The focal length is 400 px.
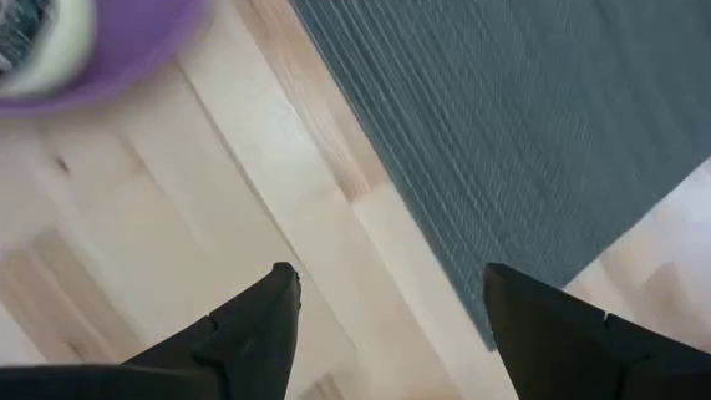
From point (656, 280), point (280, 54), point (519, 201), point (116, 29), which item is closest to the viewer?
point (116, 29)

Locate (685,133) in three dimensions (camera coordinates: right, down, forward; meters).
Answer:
(0.290, -0.058, 0.351)

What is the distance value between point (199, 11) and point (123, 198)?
111 mm

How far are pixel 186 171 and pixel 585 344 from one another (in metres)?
0.21

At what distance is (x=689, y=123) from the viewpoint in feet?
1.16

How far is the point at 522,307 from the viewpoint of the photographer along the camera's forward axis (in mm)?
85

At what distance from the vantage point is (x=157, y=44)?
198mm

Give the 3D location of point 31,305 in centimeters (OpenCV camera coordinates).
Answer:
(-16.0, 5.2, 19.7)

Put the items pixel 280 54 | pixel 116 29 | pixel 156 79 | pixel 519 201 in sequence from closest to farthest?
pixel 116 29
pixel 156 79
pixel 280 54
pixel 519 201

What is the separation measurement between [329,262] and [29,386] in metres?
0.21

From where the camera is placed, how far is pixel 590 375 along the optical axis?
0.213 feet

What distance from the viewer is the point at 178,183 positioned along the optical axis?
0.22m

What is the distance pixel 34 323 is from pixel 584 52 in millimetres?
400

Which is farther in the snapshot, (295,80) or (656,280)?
(656,280)

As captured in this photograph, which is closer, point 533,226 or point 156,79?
point 156,79

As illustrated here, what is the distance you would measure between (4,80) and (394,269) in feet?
0.70

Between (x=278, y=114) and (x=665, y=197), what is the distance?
0.33 metres

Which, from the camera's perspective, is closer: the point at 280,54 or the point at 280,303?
the point at 280,303

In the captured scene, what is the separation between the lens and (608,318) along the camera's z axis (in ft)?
0.24

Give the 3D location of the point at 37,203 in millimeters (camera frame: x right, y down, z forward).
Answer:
(-158, 2, 200)

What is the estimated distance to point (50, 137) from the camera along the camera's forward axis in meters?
0.20

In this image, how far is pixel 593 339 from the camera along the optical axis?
0.211 feet

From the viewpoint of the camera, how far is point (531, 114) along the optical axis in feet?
0.98
